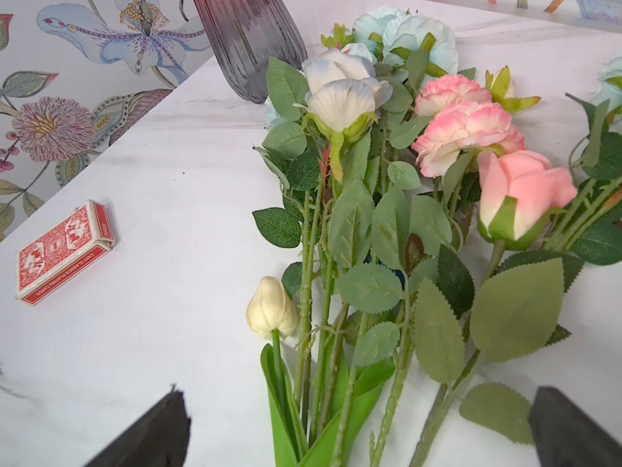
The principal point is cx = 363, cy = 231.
Q1. Position of the large leaf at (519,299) w.r.t. the fingertips, camera axes x right, y down, z forward, in centimeters.
A1. (9.7, -0.5, 11.4)

Q2. Find x, y, z, in centimeters, such that the pink rose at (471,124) is at the fingertip point plus (x, y, z) along the camera axes x right, y down, z forward.
A2. (7.6, -11.0, 13.9)

